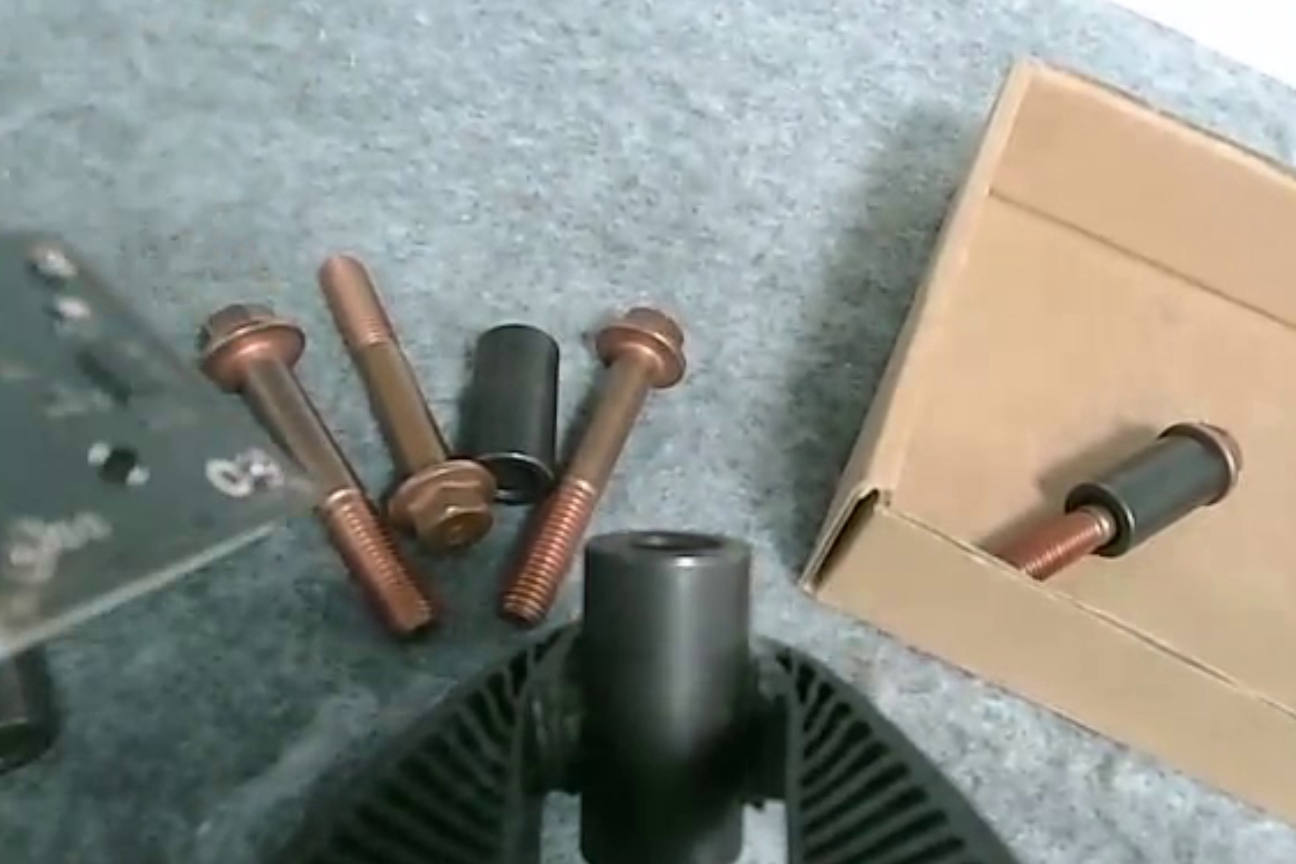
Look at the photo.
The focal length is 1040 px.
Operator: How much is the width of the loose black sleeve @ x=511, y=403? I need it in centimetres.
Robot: 2.0 centimetres.
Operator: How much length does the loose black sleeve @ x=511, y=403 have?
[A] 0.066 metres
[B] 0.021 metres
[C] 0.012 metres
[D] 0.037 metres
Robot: D
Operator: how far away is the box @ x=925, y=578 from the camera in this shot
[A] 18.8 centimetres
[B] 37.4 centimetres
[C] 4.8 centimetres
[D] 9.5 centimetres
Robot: A
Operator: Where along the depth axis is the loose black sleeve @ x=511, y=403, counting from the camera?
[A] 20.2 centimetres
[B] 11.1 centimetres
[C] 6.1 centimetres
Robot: A
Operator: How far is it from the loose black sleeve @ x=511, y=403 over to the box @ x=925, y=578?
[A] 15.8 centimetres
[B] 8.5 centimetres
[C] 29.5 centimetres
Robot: B
